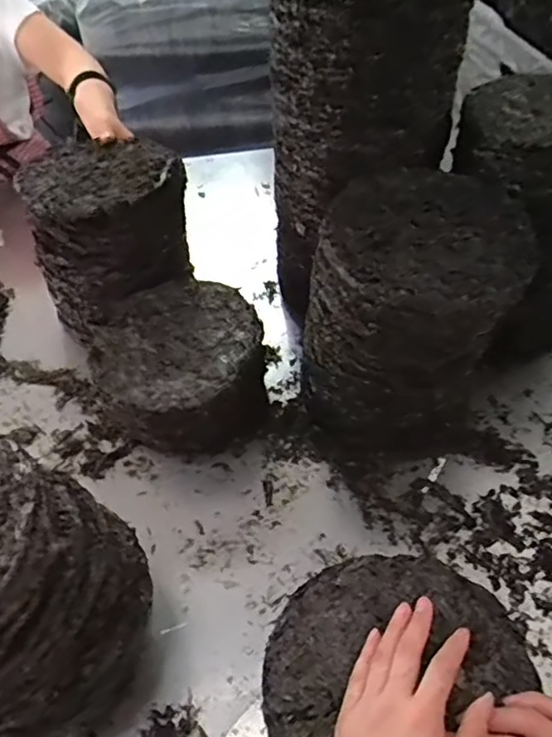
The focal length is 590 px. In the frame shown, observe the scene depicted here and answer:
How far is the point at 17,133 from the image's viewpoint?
116.2cm

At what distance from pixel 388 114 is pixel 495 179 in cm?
12.4

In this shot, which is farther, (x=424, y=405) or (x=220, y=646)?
(x=424, y=405)

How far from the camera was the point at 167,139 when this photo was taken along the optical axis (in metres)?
1.65

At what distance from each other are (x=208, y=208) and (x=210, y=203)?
0.01m

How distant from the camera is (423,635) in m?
0.45

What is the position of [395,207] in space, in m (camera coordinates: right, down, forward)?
(0.118, -0.159, 0.583)

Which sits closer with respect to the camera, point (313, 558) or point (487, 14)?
point (313, 558)

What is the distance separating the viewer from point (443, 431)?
0.70m

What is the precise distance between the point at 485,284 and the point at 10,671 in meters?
0.48

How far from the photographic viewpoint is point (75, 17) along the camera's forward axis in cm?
154.4

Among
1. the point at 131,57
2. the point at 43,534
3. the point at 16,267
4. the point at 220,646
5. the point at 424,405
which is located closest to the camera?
the point at 43,534

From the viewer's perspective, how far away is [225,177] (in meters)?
1.09

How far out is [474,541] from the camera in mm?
619

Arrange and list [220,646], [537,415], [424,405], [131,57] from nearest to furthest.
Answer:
[220,646] → [424,405] → [537,415] → [131,57]

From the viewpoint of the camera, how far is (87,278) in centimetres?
74.6

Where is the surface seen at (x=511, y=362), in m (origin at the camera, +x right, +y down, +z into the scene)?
(0.298, -0.008, 0.746)

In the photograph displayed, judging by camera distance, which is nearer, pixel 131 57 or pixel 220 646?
pixel 220 646

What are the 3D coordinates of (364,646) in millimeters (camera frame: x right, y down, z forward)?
(68, 214, 457)

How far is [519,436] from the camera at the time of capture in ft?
2.29

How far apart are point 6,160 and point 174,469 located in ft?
2.71

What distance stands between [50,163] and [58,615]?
555mm

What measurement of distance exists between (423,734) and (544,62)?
3.435ft
